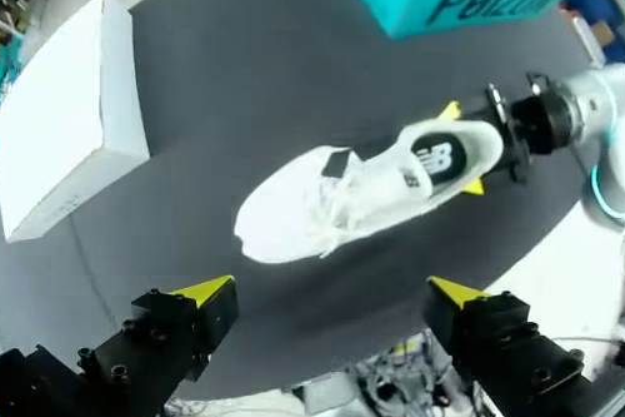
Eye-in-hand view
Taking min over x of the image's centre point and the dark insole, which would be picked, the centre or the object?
The centre.
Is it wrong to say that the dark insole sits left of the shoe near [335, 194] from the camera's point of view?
Yes.
